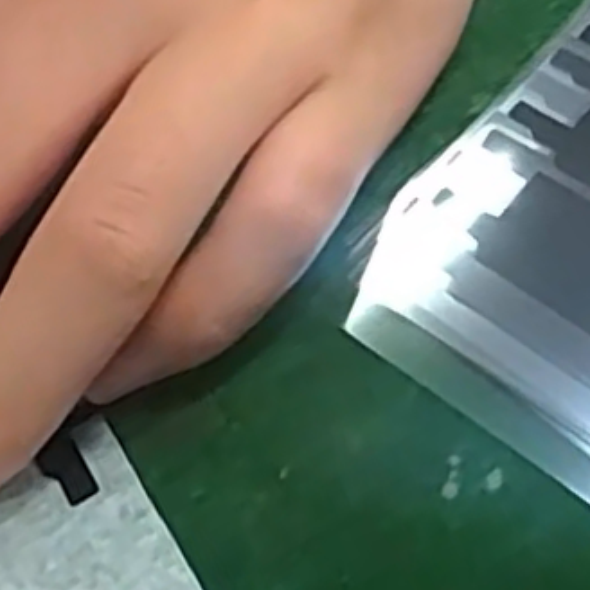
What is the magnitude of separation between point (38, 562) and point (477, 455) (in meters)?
0.057

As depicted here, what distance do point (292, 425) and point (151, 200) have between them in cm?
3.8

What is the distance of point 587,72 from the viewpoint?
0.567 ft

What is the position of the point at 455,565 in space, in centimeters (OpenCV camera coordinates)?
(2.0, 3.4, 14.1)

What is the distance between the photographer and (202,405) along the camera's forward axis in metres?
0.153

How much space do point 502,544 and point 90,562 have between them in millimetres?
52

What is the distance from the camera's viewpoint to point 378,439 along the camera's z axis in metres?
0.149

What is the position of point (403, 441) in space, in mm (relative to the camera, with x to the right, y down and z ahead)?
(15, 19, 149)

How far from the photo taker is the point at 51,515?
149 mm

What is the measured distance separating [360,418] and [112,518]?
0.035 meters

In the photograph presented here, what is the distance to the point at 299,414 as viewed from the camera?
152 millimetres

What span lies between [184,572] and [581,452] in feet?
0.175

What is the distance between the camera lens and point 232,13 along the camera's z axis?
0.142 meters

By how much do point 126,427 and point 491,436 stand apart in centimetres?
4.9

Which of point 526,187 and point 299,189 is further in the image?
point 526,187

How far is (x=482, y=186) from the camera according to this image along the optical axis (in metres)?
0.165

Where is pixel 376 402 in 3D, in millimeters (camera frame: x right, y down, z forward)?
(11, 14, 152)

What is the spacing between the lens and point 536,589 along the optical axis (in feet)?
0.453

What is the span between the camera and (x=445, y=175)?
16.7 centimetres
